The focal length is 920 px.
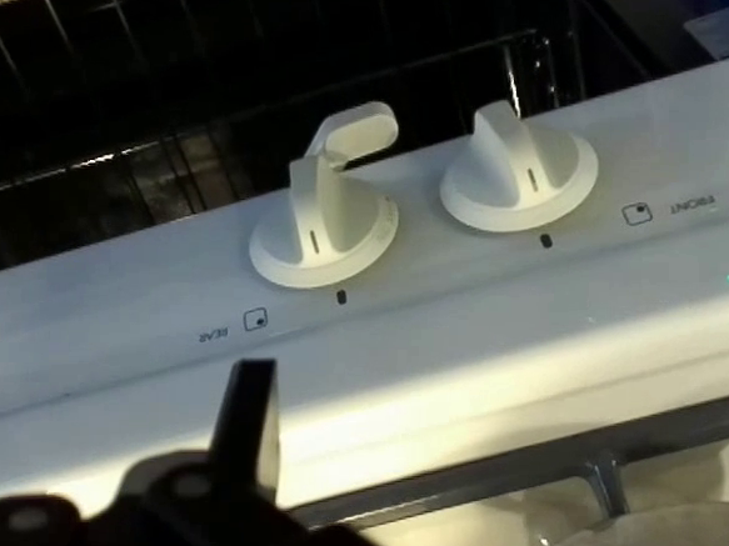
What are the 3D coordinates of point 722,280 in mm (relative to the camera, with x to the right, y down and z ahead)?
(115, 2, 296)

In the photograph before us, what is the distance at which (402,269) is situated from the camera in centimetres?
33.1

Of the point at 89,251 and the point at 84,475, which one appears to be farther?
the point at 89,251

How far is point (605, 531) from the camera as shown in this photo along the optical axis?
29.5 cm

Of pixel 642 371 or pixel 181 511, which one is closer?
pixel 181 511

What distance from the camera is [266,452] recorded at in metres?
0.14

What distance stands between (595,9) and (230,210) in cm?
32.5

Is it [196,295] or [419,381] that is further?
[196,295]

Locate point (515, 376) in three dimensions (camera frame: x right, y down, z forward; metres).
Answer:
(0.049, 0.034, 0.300)

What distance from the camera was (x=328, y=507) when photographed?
0.33 m

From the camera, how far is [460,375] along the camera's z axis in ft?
0.98

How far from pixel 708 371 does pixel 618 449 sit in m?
0.04

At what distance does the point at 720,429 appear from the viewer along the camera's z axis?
315mm

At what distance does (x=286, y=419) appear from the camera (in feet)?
1.00

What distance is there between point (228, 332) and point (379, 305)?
0.06 m

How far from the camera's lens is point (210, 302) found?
345 millimetres

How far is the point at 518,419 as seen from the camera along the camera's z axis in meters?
0.31

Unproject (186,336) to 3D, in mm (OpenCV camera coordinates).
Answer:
(-65, 24, 337)

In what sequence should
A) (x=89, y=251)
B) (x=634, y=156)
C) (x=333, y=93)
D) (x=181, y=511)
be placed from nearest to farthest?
(x=181, y=511), (x=634, y=156), (x=89, y=251), (x=333, y=93)

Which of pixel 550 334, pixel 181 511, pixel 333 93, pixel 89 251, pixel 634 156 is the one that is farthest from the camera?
pixel 333 93

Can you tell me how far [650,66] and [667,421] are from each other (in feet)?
0.86

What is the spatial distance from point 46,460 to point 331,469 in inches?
3.88

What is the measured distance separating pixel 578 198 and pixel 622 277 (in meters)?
0.04
